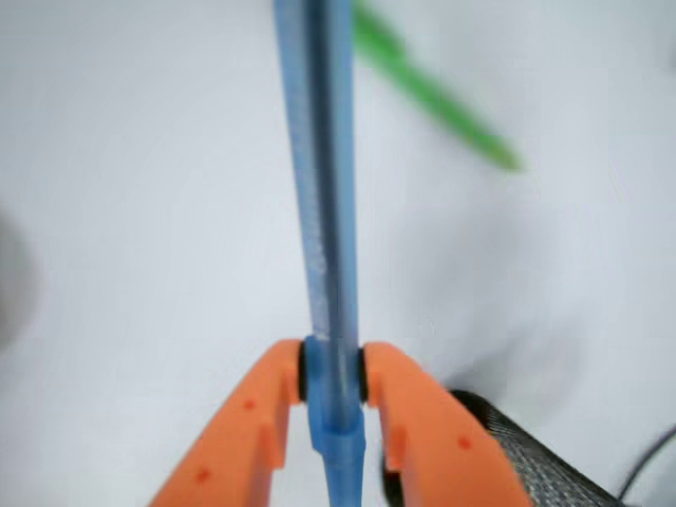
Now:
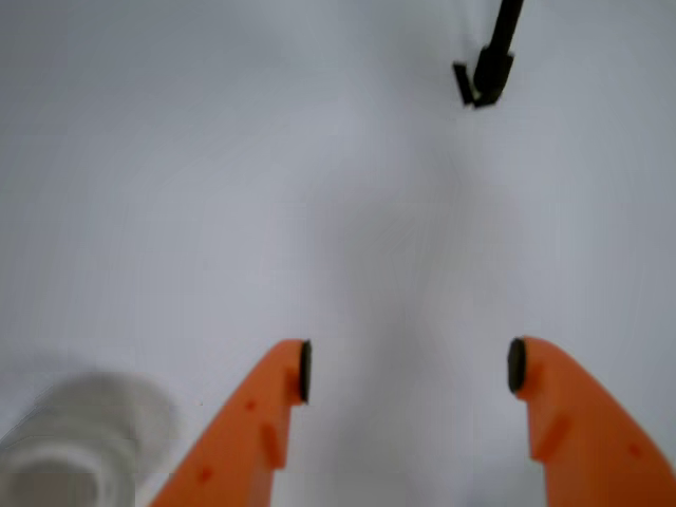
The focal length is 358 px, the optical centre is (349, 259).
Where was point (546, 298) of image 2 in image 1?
[558, 241]
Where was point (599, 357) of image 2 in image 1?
[569, 298]
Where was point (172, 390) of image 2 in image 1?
[360, 167]
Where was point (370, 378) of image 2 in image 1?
[453, 229]
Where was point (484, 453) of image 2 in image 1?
[489, 319]
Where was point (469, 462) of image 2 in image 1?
[480, 319]
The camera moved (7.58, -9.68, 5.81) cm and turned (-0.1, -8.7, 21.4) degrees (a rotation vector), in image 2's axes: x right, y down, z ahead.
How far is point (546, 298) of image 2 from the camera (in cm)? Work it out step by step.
In image 1: (558, 241)
Lens distortion: small
Without the rotation = (558, 241) rotated by (0.1, 8.7, -21.4) degrees = (613, 145)
Parallax in y = 145 - 298 = -153 px
Pixels from centre = 145 - 259 = -114 px
Depth = (focal length * move down - pixels from centre * move ahead) / parallax = (358 * (-9.68) - (-114) * 5.81) / (-153) = (-3465.44 - (-662.34)) / (-153) = -2803.1 / (-153) = 18.3 cm
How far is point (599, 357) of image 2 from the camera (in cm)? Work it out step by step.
In image 1: (569, 298)
Lens distortion: small
Without the rotation = (569, 298) rotated by (0.1, 8.7, -21.4) degrees = (650, 198)
Parallax in y = 198 - 357 = -159 px
Pixels from centre = 198 - 259 = -61 px
Depth = (focal length * move down - pixels from centre * move ahead) / parallax = (358 * (-9.68) - (-61) * 5.81) / (-159) = (-3465.44 - (-354.41)) / (-159) = -3111.03 / (-159) = 19.6 cm
